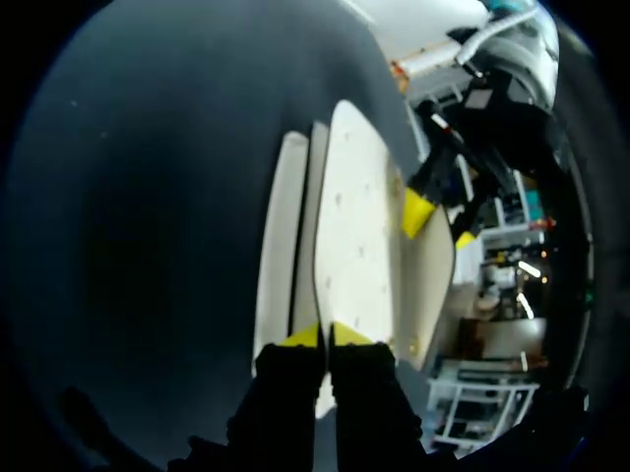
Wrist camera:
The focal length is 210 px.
The depth at the surface at (244,296) is 12 centimetres.
In camera coordinates, the surface at (417,138) has a depth of 269 centimetres.
The camera's distance to the surface at (446,84) comes out to 216 centimetres.
Looking at the surface at (282,123) and the surface at (262,317), what sits nearer the lens is the surface at (262,317).
